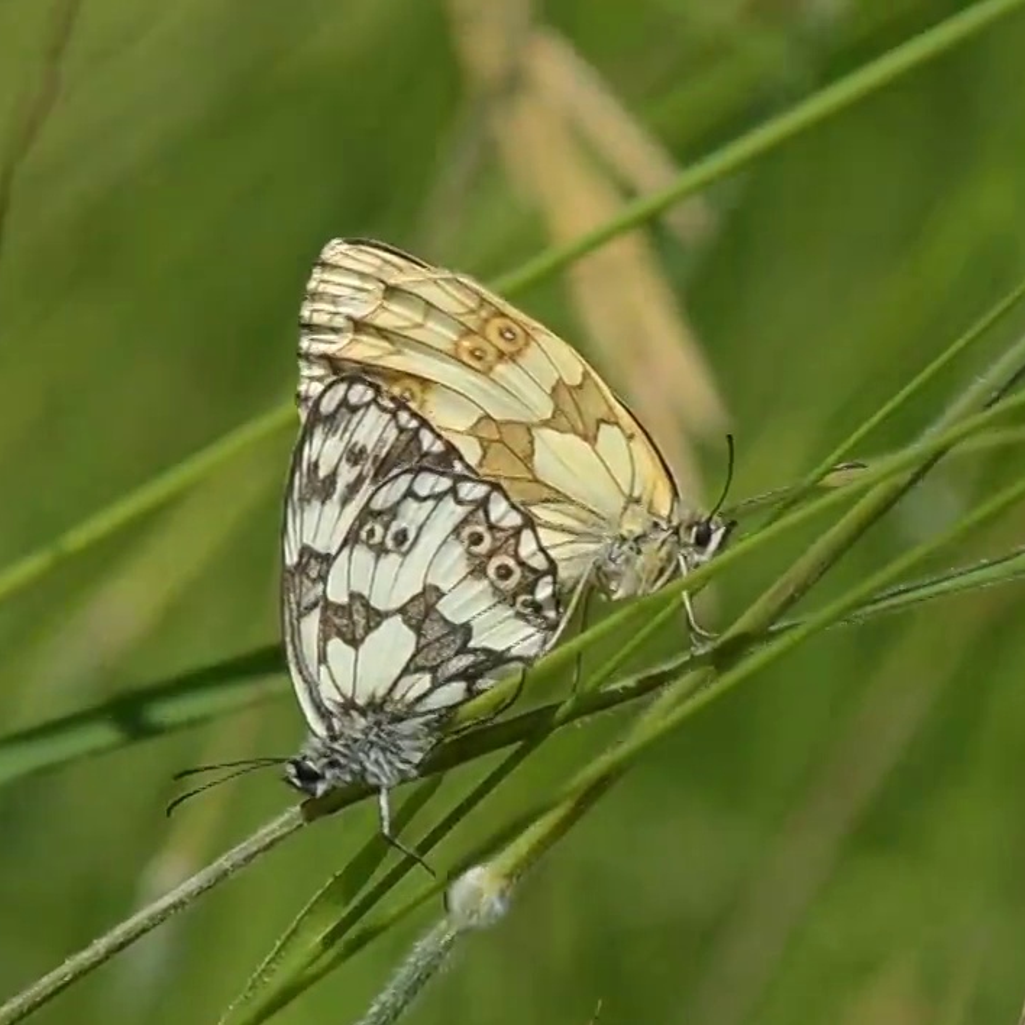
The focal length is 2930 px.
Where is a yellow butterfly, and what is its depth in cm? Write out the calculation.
Location: (507, 414)
Endpoints: (317, 258), (695, 566)
Size in pixels = sqrt((695 - 317)^2 + (566 - 258)^2) = 488 px
Actual size: about 3.3 cm
Depth = focal length * actual size / size in pixels = 2930 * 3.3 / 488 = 19.8 cm
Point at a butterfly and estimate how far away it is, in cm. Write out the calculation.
Location: (400, 588)
Endpoints: (391, 840), (400, 403)
Size in pixels = sqrt((400 - 391)^2 + (840 - 403)^2) = 437 px
Actual size: about 2.6 cm
Depth = focal length * actual size / size in pixels = 2930 * 2.6 / 437 = 17.4 cm
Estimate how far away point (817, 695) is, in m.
0.24
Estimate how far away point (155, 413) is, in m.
0.28
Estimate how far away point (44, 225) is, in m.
0.25
